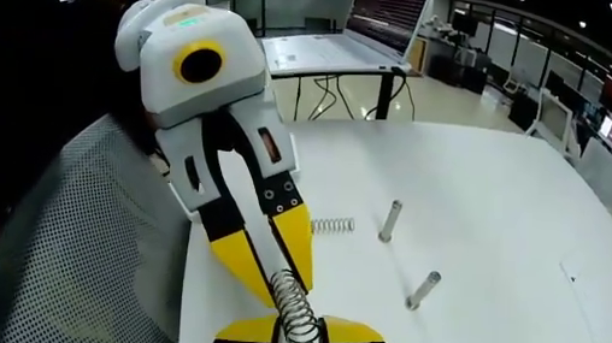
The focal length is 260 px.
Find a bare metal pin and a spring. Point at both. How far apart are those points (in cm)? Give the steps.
Bare metal pin: at (386, 235), depth ≈ 29.2 cm
Spring: at (298, 317), depth ≈ 11.4 cm
Difference in the image plane ≈ 10.9 cm
Depth difference = 29.2 - 11.4 = 17.8 cm
Distance = √(difference in the image plane² + depth difference²) = √(10.9² + 17.8²) = 20.9 cm
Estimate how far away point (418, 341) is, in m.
0.207
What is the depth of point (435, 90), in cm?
333.2
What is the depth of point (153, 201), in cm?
27.2
